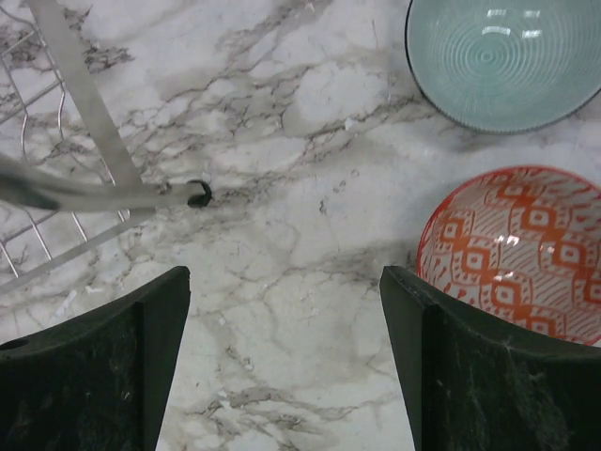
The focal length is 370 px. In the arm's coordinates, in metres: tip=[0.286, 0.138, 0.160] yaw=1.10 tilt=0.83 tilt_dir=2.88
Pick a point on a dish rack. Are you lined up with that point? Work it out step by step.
Dish rack: at (40, 41)
Spot straight below the gripper: (331, 237)
Error right in the picture ≈ -0.255 m
Error up in the picture ≈ 0.170 m
Picture right, in the arm's axes = (cos(yaw), sin(yaw)) = (cos(1.10), sin(1.10)) = (0.454, 0.891)
Picture up, in the arm's axes = (-sin(yaw), cos(yaw)) = (-0.891, 0.454)
Move = error right × picture right + error up × picture up = -0.255 × (0.454, 0.891) + 0.170 × (-0.891, 0.454) = (-0.267, -0.150) m
New position = tip + move = (0.286, 0.138) + (-0.267, -0.150) = (0.019, -0.012) m
Length of the move = √((-0.267)² + (-0.150)²) = 0.306 m
Lined up (within 0.02 m)? 0.306 ≥ 0.02, so no
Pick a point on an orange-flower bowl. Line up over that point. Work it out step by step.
Orange-flower bowl: at (510, 244)
Spot straight below the gripper: (331, 237)
Error right in the picture ≈ 0.126 m
Error up in the picture ≈ -0.003 m
Picture right, in the arm's axes = (cos(yaw), sin(yaw)) = (cos(1.10), sin(1.10)) = (0.454, 0.891)
Picture up, in the arm's axes = (-sin(yaw), cos(yaw)) = (-0.891, 0.454)
Move = error right × picture right + error up × picture up = 0.126 × (0.454, 0.891) + (-0.003) × (-0.891, 0.454) = (0.060, 0.111) m
New position = tip + move = (0.286, 0.138) + (0.060, 0.111) = (0.346, 0.249) m
Length of the move = √(0.060² + 0.111²) = 0.126 m
Already lined up (within 0.02 m)? 0.126 ≥ 0.02, so no
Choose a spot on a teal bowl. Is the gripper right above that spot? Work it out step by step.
Teal bowl: at (503, 66)
Spot straight below the gripper: (331, 237)
Error right in the picture ≈ 0.113 m
Error up in the picture ≈ 0.111 m
Picture right, in the arm's axes = (cos(yaw), sin(yaw)) = (cos(1.10), sin(1.10)) = (0.454, 0.891)
Picture up, in the arm's axes = (-sin(yaw), cos(yaw)) = (-0.891, 0.454)
Move = error right × picture right + error up × picture up = 0.113 × (0.454, 0.891) + 0.111 × (-0.891, 0.454) = (-0.048, 0.151) m
New position = tip + move = (0.286, 0.138) + (-0.048, 0.151) = (0.238, 0.289) m
Length of the move = √((-0.048)² + 0.151²) = 0.158 m
Lined up (within 0.02 m)? 0.158 ≥ 0.02, so no
